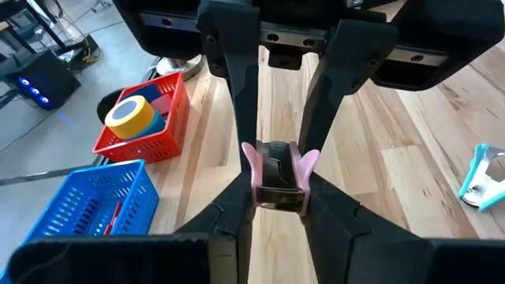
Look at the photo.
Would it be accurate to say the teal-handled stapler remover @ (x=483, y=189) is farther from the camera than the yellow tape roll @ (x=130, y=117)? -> no
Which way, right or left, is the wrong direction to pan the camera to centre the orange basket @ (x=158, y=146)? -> right
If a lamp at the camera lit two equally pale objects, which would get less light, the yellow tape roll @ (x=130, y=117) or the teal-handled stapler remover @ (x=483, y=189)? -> the yellow tape roll
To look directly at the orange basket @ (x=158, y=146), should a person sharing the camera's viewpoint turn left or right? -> left
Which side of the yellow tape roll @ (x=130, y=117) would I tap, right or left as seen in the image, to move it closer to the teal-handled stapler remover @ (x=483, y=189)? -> left
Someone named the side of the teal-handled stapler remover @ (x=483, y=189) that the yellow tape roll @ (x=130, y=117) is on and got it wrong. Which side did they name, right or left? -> right
